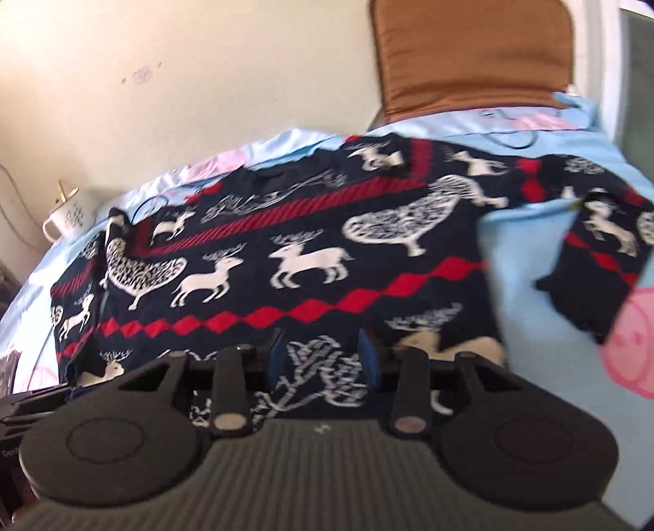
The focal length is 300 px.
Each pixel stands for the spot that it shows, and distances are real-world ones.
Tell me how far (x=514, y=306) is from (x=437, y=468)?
15.6 cm

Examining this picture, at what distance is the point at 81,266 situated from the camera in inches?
12.78

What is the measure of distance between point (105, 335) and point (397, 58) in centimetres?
49.4

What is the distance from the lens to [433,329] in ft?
0.547

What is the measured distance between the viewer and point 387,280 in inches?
7.96

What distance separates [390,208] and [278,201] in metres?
0.112

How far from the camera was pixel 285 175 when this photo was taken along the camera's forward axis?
1.202 feet

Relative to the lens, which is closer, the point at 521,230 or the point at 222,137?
the point at 521,230

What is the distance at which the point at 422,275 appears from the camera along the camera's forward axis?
0.640ft

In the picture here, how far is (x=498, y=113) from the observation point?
35.3cm

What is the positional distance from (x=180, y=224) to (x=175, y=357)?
1.013 feet

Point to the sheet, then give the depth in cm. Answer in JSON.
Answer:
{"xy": [555, 367], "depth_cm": 12.7}

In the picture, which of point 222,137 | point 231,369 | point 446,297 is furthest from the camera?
point 222,137

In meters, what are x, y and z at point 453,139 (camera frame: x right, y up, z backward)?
(0.167, 0.153, -0.328)

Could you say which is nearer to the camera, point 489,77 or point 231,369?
point 231,369

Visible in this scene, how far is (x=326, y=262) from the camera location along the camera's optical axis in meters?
0.233

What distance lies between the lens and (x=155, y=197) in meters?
0.465

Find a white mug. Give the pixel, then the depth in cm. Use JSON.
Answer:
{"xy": [69, 216], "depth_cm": 44.7}

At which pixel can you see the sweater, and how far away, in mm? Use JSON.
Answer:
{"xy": [285, 261], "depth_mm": 246}

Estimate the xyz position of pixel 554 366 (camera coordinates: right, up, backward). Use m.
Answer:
(0.135, -0.059, -0.128)
